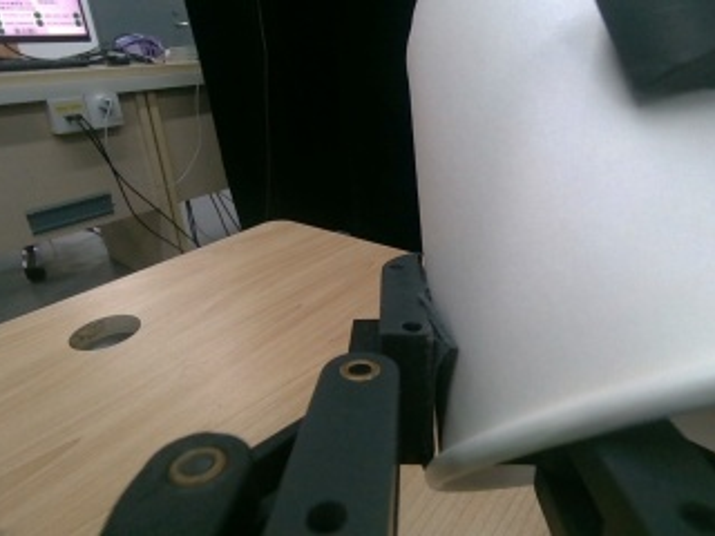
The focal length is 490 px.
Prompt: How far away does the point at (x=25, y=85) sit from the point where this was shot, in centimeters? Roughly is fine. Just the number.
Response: 123

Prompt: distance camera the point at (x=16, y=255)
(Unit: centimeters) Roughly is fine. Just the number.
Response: 207

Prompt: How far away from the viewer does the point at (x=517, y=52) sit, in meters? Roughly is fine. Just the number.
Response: 0.08

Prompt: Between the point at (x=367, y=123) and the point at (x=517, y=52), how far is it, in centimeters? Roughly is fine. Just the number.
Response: 131

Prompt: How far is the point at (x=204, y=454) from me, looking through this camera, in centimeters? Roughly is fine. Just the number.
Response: 6

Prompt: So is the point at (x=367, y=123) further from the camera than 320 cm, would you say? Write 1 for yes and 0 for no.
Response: 0

